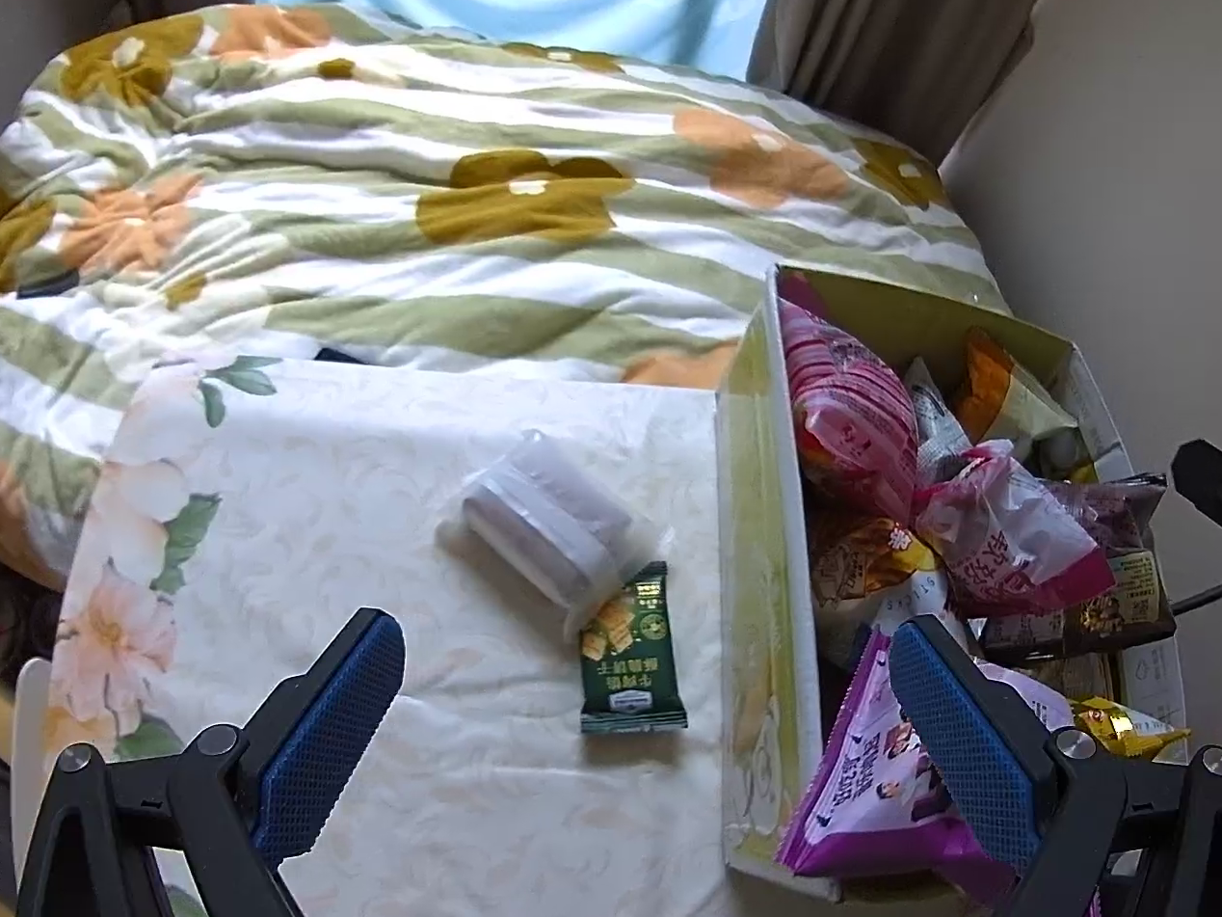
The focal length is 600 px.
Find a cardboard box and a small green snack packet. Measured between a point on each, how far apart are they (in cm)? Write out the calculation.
Cardboard box: at (761, 555), depth ≈ 26.5 cm
Small green snack packet: at (631, 657), depth ≈ 29.6 cm
Difference across the image ≈ 8.5 cm
Depth difference = 29.6 − 26.5 = 3.1 cm
Total distance = √(difference across the image² + depth difference²) = √(8.5² + 3.1²) = 9.0 cm
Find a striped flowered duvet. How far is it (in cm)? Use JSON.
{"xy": [419, 179], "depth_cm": 72.2}
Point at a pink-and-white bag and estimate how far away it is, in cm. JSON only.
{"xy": [1006, 536], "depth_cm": 24.2}
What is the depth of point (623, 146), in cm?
80.4
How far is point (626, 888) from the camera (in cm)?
24.2
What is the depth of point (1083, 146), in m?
0.798
